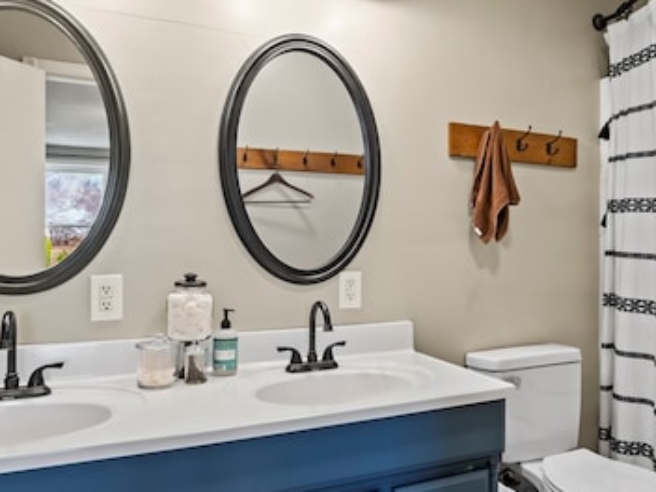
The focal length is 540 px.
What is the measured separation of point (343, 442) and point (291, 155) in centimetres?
94

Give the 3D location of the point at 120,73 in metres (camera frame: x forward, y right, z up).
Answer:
(1.61, -0.58, 0.49)

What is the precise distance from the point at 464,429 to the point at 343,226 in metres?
0.78

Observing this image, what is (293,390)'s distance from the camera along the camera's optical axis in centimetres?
158

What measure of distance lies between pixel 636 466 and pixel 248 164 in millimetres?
1718

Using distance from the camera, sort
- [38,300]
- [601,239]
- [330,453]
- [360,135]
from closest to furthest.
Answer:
[330,453] → [38,300] → [360,135] → [601,239]

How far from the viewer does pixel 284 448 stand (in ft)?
3.94

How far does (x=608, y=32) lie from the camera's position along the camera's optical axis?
2.23 meters

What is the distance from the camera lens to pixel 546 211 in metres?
2.19

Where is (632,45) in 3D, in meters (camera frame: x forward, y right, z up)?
(2.10, 1.24, 0.81)

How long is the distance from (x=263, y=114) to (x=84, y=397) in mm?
957

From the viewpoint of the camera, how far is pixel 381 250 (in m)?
1.89

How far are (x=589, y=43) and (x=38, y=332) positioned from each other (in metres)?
2.34

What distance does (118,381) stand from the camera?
5.03 feet

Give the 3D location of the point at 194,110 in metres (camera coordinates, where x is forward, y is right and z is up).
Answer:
(1.68, -0.39, 0.41)

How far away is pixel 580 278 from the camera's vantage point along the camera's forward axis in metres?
2.25

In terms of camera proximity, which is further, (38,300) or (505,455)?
(505,455)

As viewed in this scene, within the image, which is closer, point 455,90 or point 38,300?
point 38,300

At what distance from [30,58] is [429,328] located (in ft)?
4.87

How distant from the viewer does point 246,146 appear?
173 centimetres

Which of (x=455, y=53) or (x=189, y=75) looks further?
(x=455, y=53)

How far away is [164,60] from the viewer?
165cm

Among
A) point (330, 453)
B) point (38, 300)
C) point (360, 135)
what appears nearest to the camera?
point (330, 453)
